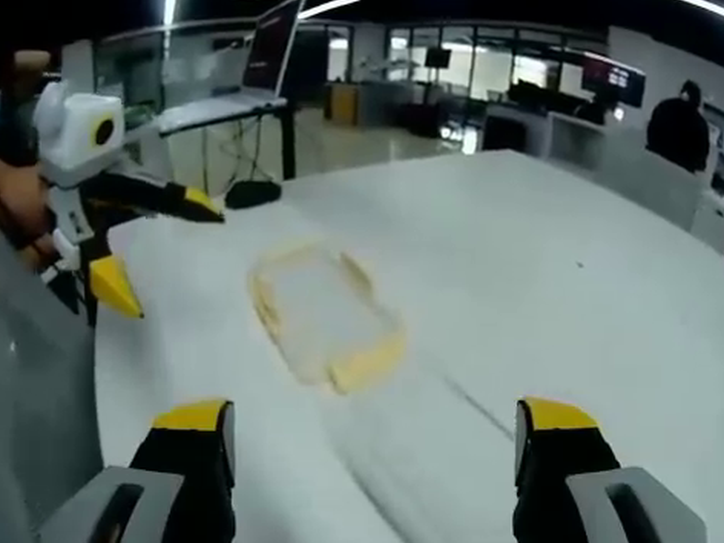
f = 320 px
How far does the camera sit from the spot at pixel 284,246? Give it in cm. 41.4 cm
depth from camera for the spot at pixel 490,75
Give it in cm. 401.0 cm
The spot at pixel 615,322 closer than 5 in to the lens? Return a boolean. false
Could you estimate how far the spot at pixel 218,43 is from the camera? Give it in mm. 3925 mm
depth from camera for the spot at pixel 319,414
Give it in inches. 8.8 in
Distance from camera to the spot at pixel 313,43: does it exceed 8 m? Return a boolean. false
